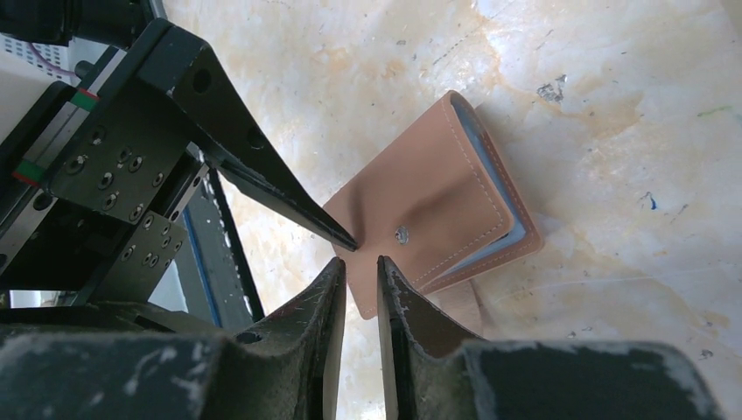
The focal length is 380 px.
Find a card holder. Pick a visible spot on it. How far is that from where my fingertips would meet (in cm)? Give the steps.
Where the fingertips would meet: pixel (361, 265), depth ≈ 14.9 cm
Card holder: pixel (429, 207), depth ≈ 16.2 cm
Ahead = object depth - fingertip depth = 16.2 - 14.9 = 1.3 cm
Right of the fingertips ≈ 2.9 cm
Down from the fingertips ≈ -2.3 cm
Distance = √(ahead² + right² + down²) = √(1.3² + 2.9² + (-2.3)²) = 3.9 cm
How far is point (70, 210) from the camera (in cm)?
13.2
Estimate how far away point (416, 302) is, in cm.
9.8
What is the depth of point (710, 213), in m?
0.124
